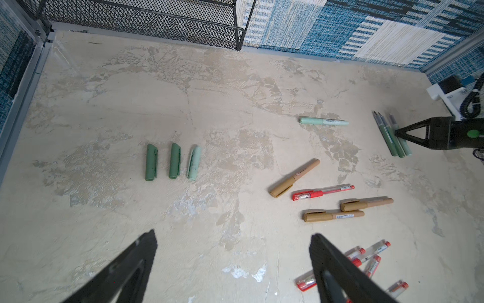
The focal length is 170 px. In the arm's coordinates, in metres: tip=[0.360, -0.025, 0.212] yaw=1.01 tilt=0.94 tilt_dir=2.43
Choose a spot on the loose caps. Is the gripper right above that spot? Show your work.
Loose caps: pixel (174, 161)
Going straight down, the gripper lands at: (204, 239)
Offset right in the image ≈ -0.059 m
Offset up in the image ≈ 0.111 m
Image right, in the arm's axes = (cos(yaw), sin(yaw)) = (cos(1.01), sin(1.01)) = (0.532, 0.847)
Image up, in the arm's axes = (-sin(yaw), cos(yaw)) = (-0.847, 0.532)
Move = offset right · image right + offset up · image up = -0.059 · (0.532, 0.847) + 0.111 · (-0.847, 0.532) = (-0.125, 0.009) m
Goal = tip + move = (0.360, -0.025) + (-0.125, 0.009) = (0.235, -0.016) m
Distance to move = √((-0.125)² + 0.009²) = 0.125 m
Lined up (within 0.02 m)? 0.125 ≥ 0.02, so no
